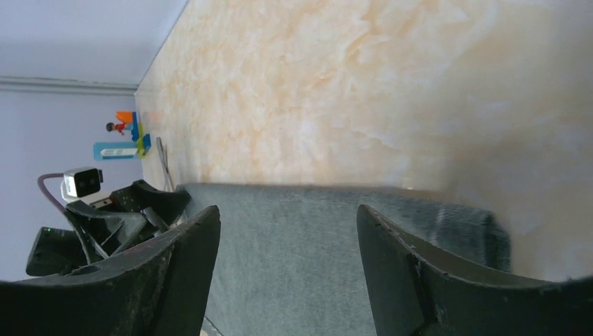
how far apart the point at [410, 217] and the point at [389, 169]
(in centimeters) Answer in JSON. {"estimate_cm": 3}
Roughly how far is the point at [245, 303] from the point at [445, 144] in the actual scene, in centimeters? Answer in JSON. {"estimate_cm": 30}
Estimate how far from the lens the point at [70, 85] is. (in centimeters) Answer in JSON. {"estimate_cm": 82}
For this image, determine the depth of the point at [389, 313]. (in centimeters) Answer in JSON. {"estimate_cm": 10}
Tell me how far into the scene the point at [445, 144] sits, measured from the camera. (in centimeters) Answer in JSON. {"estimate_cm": 15}
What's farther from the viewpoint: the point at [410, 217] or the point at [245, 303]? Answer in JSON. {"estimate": "point at [245, 303]"}
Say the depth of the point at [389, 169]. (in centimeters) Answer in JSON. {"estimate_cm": 17}
